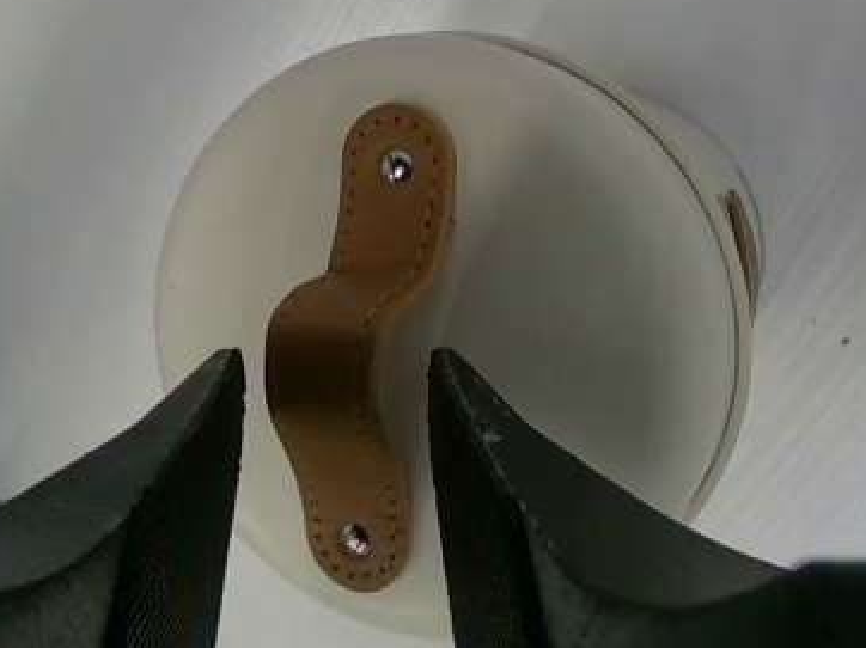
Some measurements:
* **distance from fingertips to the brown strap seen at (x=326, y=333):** 1.2cm
